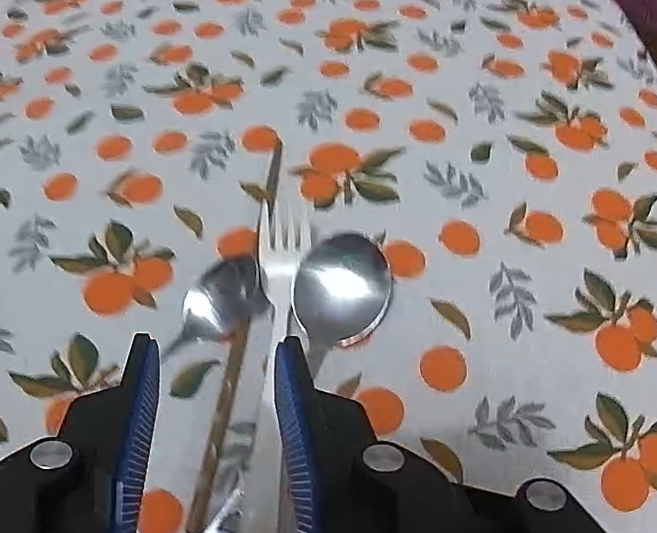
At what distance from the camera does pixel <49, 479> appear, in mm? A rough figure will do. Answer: 68 millimeters
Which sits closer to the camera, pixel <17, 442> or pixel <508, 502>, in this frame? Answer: pixel <508, 502>
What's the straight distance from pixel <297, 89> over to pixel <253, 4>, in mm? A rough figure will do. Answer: 119 millimeters
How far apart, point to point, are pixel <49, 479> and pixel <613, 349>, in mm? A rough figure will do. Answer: 244 millimeters
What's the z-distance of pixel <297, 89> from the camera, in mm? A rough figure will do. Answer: 328 millimeters
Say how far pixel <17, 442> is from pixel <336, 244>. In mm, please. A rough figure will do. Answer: 167 millimeters
